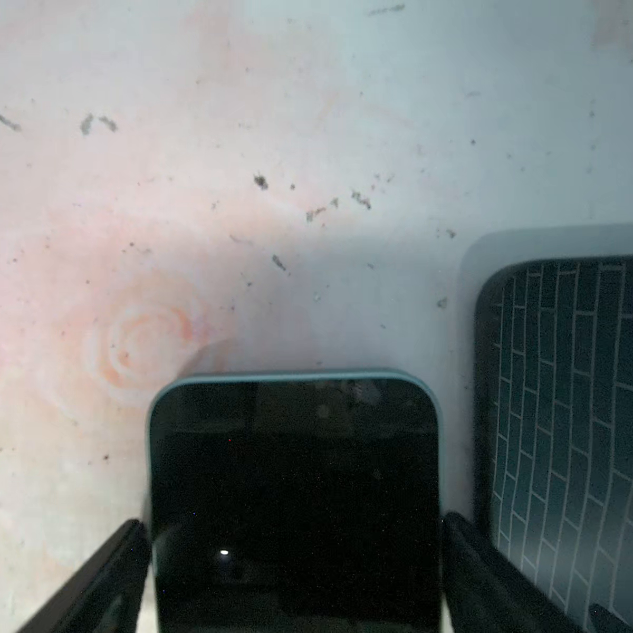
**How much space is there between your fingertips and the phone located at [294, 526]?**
The straight-line distance between the gripper tips and the phone located at [294, 526] is 1.0 cm.

